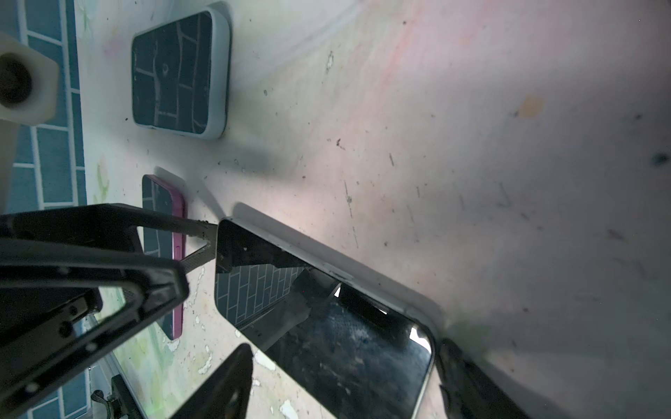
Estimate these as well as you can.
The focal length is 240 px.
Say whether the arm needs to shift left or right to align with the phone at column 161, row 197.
left
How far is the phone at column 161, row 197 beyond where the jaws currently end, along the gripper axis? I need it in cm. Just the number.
13.5
